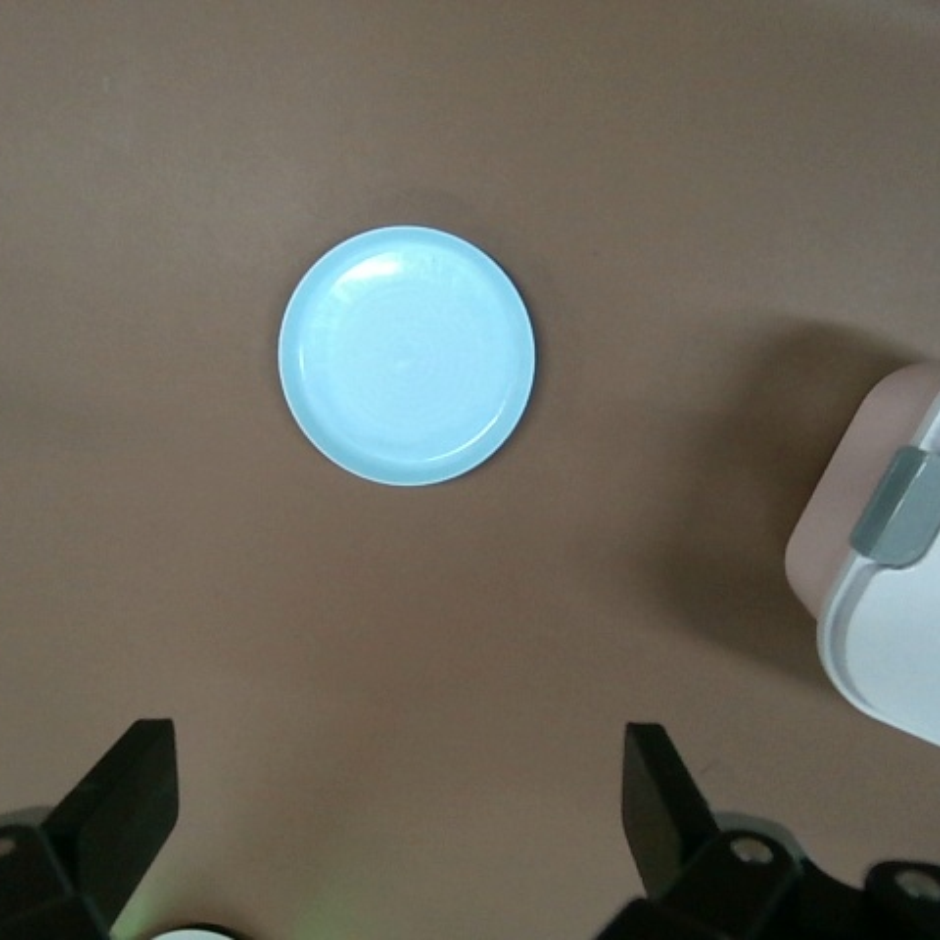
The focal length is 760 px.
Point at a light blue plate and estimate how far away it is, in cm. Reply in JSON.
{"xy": [408, 351], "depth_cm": 55.8}
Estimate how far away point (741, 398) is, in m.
0.556
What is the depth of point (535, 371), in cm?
56.1
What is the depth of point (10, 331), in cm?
58.0
